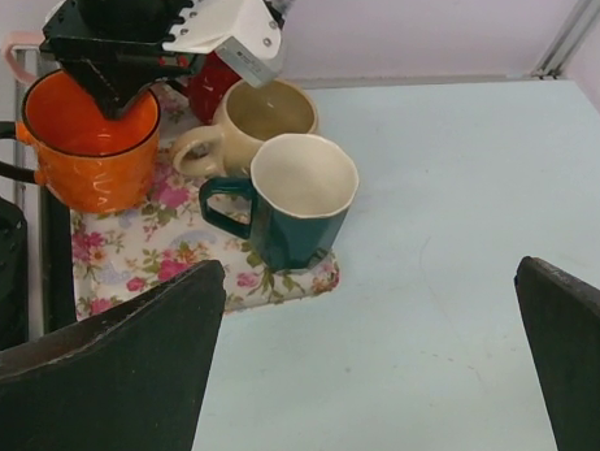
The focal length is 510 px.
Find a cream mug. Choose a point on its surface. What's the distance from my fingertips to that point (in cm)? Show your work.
Where the fingertips would meet: at (369, 269), depth ≈ 14.9 cm
Cream mug: at (251, 115), depth ≈ 48.2 cm
Forward = object depth - fingertip depth = 48.2 - 14.9 = 33.3 cm
Right of the fingertips ≈ -11.5 cm
Down from the fingertips ≈ -10.9 cm
Total distance = sqrt(forward^2 + right^2 + down^2) = sqrt(33.3^2 + (-11.5)^2 + (-10.9)^2) = 36.9 cm
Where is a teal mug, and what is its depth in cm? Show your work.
Pixel: (299, 189)
Edge pixels: (249, 240), (324, 139)
Apparent size = sqrt((324 - 249)^2 + (240 - 139)^2) = 126 px
Actual size ≈ 10.4 cm
Distance = focal length * actual size / apparent size = 510 * 10.4 / 126 = 42.1 cm
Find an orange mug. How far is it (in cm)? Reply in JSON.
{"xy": [95, 157], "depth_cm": 34.9}
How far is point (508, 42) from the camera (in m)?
0.769
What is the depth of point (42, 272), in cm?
40.7
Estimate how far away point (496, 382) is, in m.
0.457
